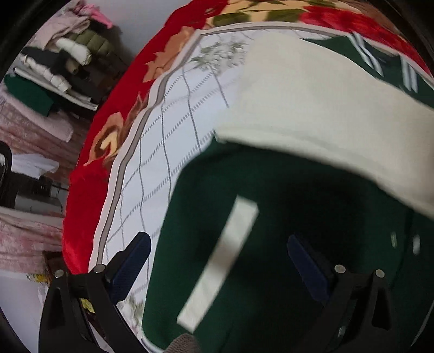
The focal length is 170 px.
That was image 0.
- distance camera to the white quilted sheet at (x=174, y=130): 23.7 centimeters
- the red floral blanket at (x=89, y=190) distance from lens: 29.3 centimeters
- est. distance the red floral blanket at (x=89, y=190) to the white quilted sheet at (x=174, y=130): 24.3 centimeters
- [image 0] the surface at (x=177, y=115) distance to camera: 24.4 centimeters
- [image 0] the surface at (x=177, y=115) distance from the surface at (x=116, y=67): 154.6 centimeters
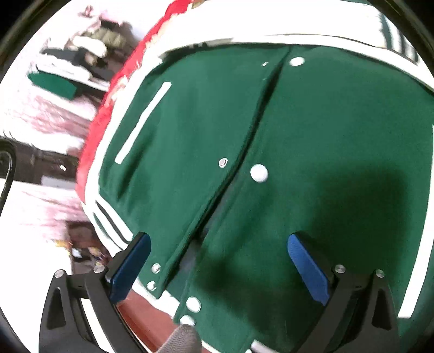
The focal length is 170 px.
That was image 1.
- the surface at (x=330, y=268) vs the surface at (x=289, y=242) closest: the surface at (x=330, y=268)
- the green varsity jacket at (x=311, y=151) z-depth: 10.9 centimeters
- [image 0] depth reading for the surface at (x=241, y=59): 23.1 centimeters
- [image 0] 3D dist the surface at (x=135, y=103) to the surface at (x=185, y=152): 21.6 centimeters
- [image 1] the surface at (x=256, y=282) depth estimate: 10.8 centimeters
